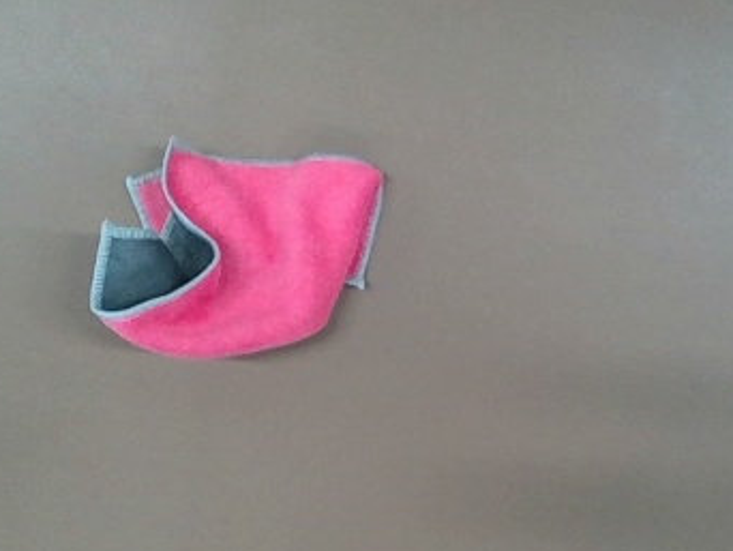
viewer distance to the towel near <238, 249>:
53.6cm
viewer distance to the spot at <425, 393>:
56.9cm
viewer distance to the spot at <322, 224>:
53.7cm
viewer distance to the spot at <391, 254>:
55.9cm
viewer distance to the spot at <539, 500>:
57.7cm
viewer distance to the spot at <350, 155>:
55.2cm
